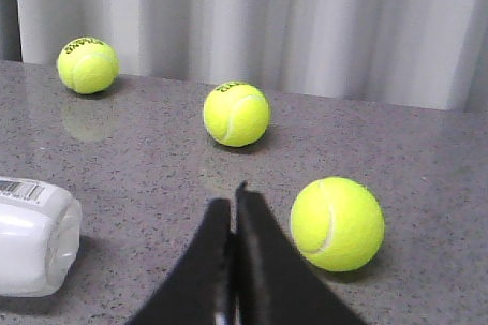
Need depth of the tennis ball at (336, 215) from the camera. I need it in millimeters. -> about 358 millimeters
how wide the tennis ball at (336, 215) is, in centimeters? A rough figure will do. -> about 7 centimeters
